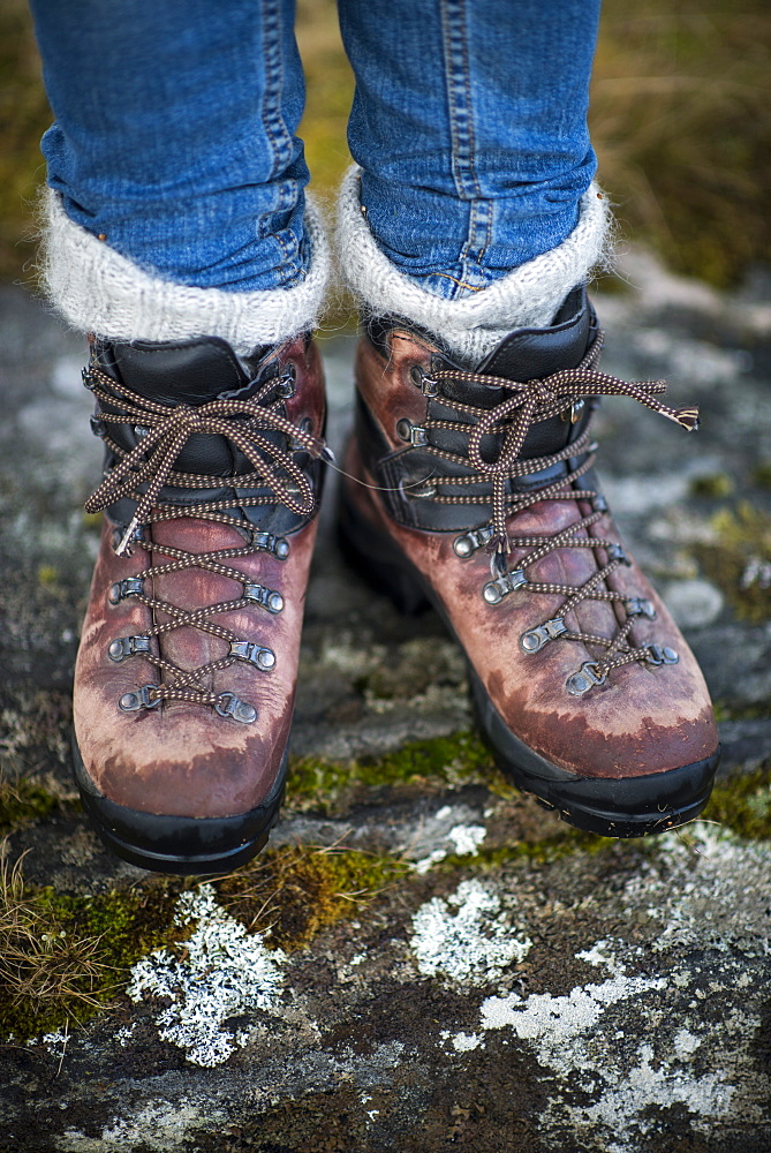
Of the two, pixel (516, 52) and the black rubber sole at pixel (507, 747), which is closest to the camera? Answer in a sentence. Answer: It looks like pixel (516, 52) is nearer.
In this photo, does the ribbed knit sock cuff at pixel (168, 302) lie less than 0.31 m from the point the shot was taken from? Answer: no
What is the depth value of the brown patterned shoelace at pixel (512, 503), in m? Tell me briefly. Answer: Close to 0.542 m.
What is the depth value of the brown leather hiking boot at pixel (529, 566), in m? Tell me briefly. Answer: Roughly 0.539 m.
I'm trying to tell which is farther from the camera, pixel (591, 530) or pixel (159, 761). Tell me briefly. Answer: Pixel (591, 530).
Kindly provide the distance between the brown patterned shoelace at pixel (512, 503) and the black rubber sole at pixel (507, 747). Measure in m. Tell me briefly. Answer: Roughly 0.121 m in a straight line.
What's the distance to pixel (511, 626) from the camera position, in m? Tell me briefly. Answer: Roughly 0.532 m from the viewpoint.
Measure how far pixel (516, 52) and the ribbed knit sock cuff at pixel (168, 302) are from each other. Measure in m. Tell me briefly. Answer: ~0.179 m
